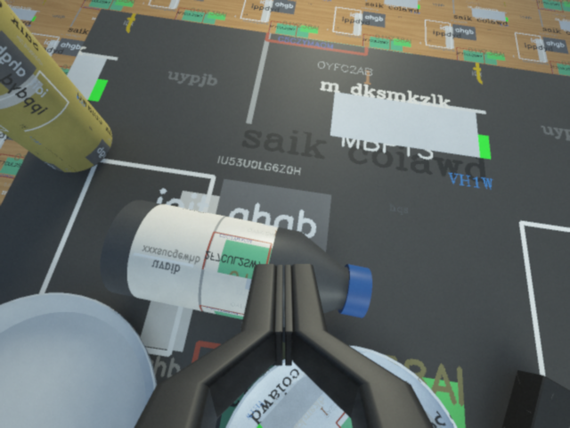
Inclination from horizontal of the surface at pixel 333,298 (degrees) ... 43
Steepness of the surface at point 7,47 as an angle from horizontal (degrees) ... 90
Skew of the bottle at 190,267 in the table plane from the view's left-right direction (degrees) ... 11
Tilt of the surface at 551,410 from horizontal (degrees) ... 0
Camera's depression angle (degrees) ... 70
